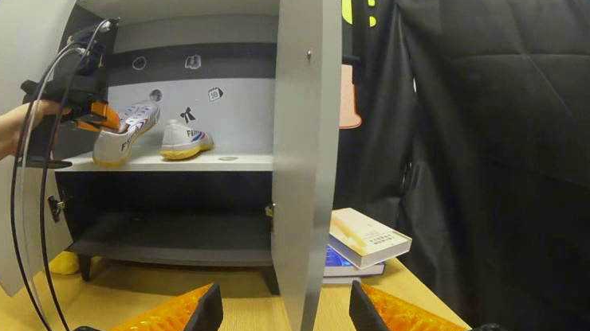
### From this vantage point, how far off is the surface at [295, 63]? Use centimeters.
25.2

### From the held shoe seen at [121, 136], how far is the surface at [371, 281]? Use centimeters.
70.7

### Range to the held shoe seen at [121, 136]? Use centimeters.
34.5

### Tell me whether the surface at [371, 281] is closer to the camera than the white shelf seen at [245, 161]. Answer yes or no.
No

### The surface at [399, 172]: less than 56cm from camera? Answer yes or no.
No

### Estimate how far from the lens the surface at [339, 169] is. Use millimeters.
1046

